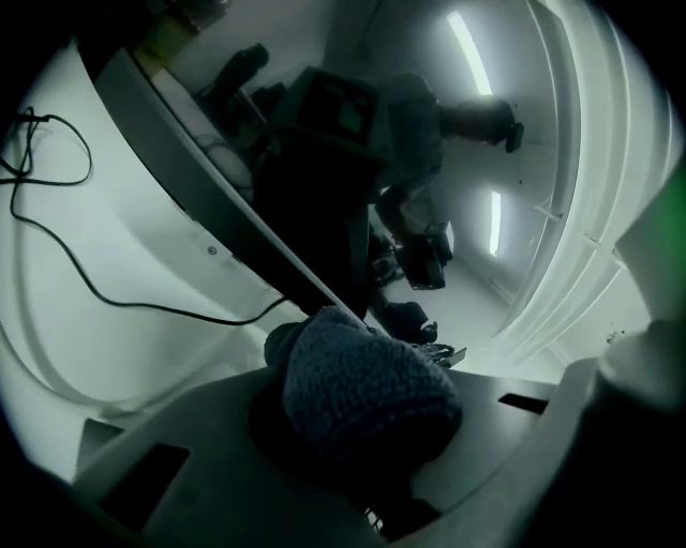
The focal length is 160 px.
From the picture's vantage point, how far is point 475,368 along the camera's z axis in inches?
79.39

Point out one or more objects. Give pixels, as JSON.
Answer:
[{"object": "cloth", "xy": [364, 375]}]
